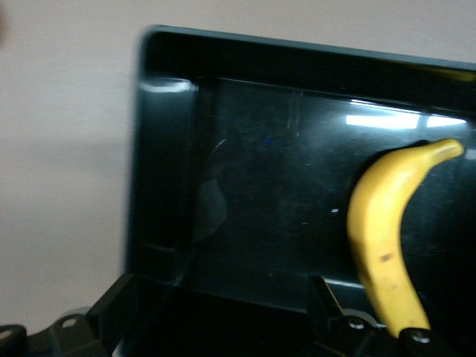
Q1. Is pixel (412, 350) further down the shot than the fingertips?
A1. yes

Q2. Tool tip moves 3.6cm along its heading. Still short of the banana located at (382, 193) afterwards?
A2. yes

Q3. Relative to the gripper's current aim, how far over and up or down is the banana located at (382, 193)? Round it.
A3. 13cm to the right, 5cm up

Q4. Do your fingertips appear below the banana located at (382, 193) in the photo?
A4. yes

